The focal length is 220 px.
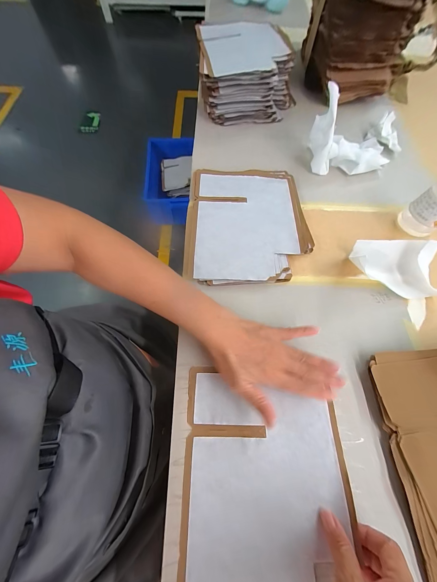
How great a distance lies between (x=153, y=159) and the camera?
1.340 metres

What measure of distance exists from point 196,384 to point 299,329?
6.44 inches

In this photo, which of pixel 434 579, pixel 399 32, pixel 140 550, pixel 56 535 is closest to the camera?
pixel 56 535

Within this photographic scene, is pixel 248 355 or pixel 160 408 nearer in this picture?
pixel 248 355

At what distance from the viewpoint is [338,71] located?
55.2cm

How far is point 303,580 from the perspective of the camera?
231mm

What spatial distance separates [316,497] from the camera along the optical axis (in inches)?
10.20

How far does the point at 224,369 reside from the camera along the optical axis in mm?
280

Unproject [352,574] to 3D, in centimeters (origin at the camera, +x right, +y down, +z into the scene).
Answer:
(12.1, 25.7, 20.3)

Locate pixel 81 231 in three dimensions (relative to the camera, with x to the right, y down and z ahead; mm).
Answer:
(-155, -67, 253)

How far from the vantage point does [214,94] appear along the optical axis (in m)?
0.497

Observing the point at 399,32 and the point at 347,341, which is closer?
the point at 347,341

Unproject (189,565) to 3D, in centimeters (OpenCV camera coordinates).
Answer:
(-3.0, 28.5, 23.3)

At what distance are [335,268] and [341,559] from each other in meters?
0.358

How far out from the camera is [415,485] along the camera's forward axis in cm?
25.8

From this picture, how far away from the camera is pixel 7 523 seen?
15.2 centimetres

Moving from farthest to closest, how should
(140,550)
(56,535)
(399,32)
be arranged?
(399,32)
(140,550)
(56,535)

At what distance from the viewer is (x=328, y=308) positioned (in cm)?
36.6

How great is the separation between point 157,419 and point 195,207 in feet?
1.205

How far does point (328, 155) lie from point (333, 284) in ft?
0.898

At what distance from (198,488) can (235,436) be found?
0.220 ft

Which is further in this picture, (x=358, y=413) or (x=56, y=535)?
(x=358, y=413)

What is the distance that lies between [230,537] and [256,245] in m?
0.380
